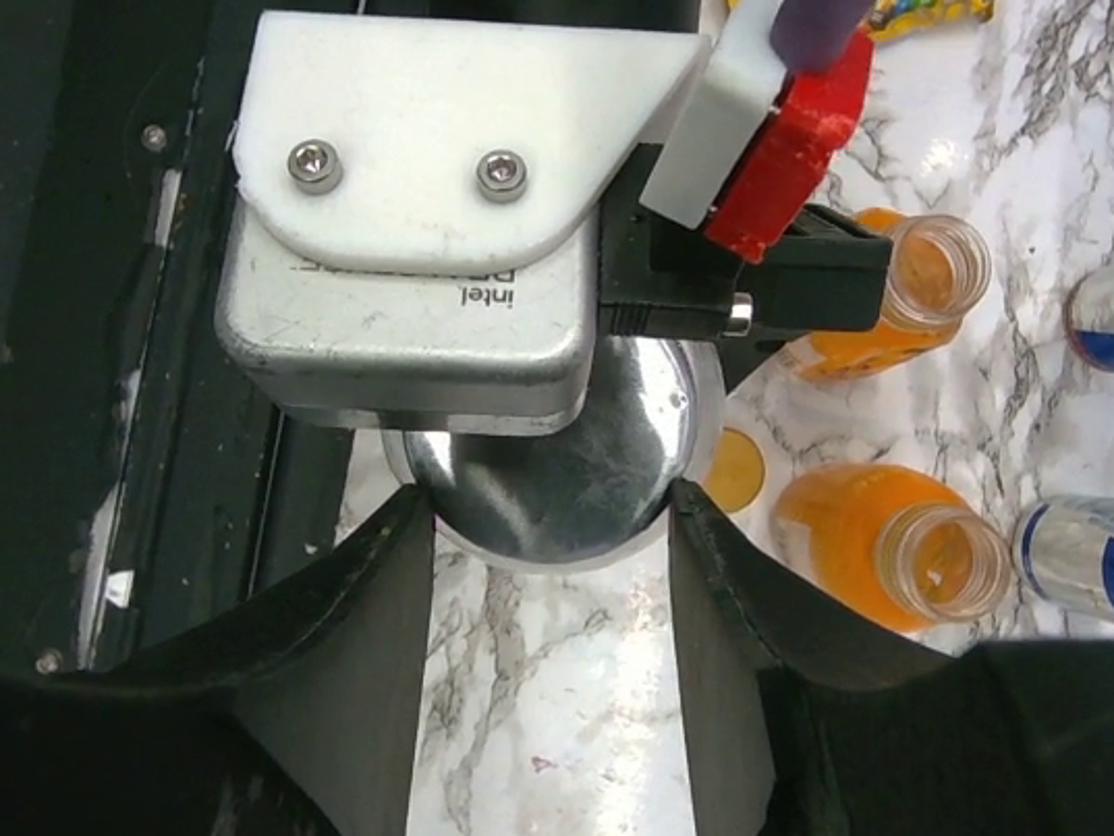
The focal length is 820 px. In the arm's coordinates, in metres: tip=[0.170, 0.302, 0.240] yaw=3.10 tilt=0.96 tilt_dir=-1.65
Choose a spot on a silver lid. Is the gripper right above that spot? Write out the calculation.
Silver lid: at (569, 498)
Spot straight below the gripper: (552, 501)
Error right in the image: about 0.003 m
Error up in the image: about 0.000 m
Image right, in the arm's axes = (cos(yaw), sin(yaw)) = (cos(3.10), sin(3.10)) = (-0.999, 0.042)
Image up, in the arm's axes = (-sin(yaw), cos(yaw)) = (-0.042, -0.999)
Move = error right * image right + error up * image up = 0.003 * (-0.999, 0.042) + 0.000 * (-0.042, -0.999) = (-0.003, 0.000) m
Target = tip + move = (0.170, 0.302) + (-0.003, 0.000) = (0.167, 0.302) m
Length of the move = sqrt((-0.003)^2 + 0.000^2) = 0.003 m
Lined up (within 0.02 m)? 0.003 < 0.02, so yes
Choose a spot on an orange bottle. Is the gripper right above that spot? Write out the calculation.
Orange bottle: at (938, 281)
Spot straight below the gripper: (552, 501)
Error right in the image: about 0.134 m
Error up in the image: about 0.068 m
Image right, in the arm's axes = (cos(yaw), sin(yaw)) = (cos(3.10), sin(3.10)) = (-0.999, 0.042)
Image up, in the arm's axes = (-sin(yaw), cos(yaw)) = (-0.042, -0.999)
Move = error right * image right + error up * image up = 0.134 * (-0.999, 0.042) + 0.068 * (-0.042, -0.999) = (-0.137, -0.062) m
Target = tip + move = (0.170, 0.302) + (-0.137, -0.062) = (0.033, 0.240) m
Length of the move = sqrt((-0.137)^2 + (-0.062)^2) = 0.150 m
Lined up (within 0.02 m)? 0.150 >= 0.02, so no
